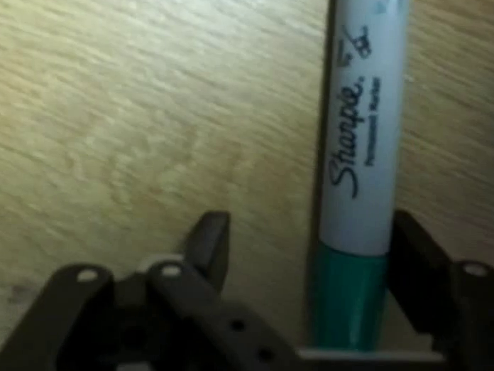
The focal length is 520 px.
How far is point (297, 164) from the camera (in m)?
0.166
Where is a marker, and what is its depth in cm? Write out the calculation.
Position in the image: (371, 0)
Opposite edges: (326, 138), (398, 143)
Apparent span = √((398 - 326)² + (143 - 138)²) = 72 px
Real span ≈ 2.0 cm
Depth = focal length · real span / apparent span = 520 · 2.0 / 72 = 14.4 cm
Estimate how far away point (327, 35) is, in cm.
15.7
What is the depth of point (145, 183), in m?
0.165
